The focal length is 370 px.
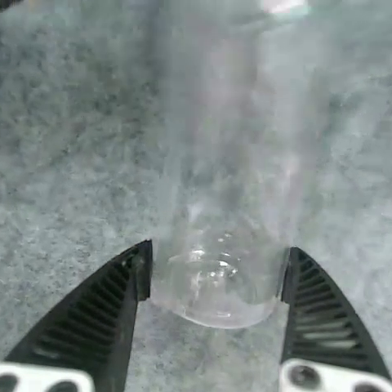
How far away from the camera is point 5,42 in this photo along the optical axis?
11.8cm

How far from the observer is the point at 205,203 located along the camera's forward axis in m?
0.142

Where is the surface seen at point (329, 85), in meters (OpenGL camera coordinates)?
(0.047, 0.039, -0.131)

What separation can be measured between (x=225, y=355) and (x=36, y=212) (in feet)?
0.339

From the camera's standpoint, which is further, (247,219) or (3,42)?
(247,219)

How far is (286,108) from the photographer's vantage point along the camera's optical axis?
0.435 ft

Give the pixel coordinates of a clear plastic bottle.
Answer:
(222, 163)

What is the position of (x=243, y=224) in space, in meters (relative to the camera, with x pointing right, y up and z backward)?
(0.019, -0.011, -0.146)

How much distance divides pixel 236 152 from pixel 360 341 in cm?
7.5

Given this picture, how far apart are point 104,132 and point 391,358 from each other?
169 mm

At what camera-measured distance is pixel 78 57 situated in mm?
121

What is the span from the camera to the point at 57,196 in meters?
0.136

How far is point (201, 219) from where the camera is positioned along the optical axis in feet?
0.474

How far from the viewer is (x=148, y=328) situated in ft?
0.526

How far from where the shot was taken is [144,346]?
16.3cm

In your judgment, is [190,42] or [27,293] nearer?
[190,42]
